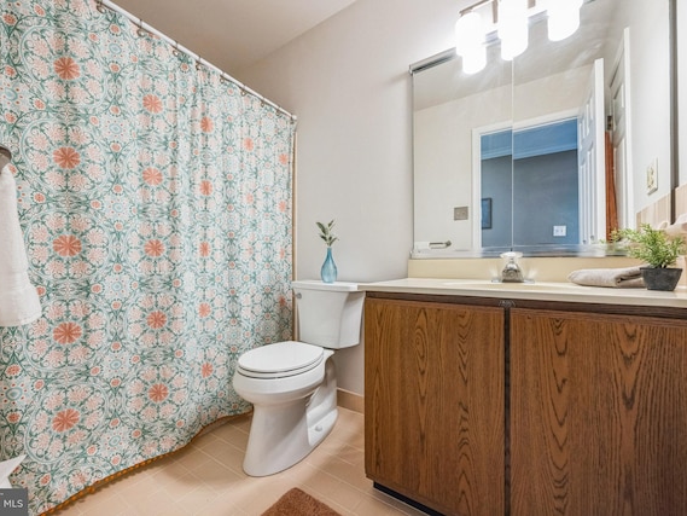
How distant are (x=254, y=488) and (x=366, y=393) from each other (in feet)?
1.96

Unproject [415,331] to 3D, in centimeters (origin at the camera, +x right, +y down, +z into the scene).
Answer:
(24, 25, 104)

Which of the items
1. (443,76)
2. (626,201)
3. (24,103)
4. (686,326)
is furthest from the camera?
(443,76)

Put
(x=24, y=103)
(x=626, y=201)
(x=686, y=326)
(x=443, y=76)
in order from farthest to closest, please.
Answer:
1. (x=443, y=76)
2. (x=626, y=201)
3. (x=24, y=103)
4. (x=686, y=326)

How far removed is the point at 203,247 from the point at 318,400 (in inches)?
40.9

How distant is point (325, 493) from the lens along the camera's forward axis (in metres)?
1.17

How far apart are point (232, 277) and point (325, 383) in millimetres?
809

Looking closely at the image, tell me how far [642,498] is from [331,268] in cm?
137

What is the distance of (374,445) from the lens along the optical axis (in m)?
1.14

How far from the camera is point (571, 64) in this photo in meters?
1.27

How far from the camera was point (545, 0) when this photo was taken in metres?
1.31

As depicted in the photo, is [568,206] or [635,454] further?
[568,206]

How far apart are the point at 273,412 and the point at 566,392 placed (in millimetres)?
1064

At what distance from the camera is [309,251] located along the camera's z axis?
2.05 meters

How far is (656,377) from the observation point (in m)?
0.72

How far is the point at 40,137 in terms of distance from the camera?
0.99m

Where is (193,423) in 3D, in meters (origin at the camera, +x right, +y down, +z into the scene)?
(-0.74, 0.81, 1.44)

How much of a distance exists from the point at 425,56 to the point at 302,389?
1754 mm

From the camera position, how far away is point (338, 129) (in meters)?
1.91

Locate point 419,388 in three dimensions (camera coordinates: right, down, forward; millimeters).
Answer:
(254, 442, 1028)

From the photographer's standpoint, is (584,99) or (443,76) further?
(443,76)

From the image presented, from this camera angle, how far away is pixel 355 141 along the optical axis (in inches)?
72.2
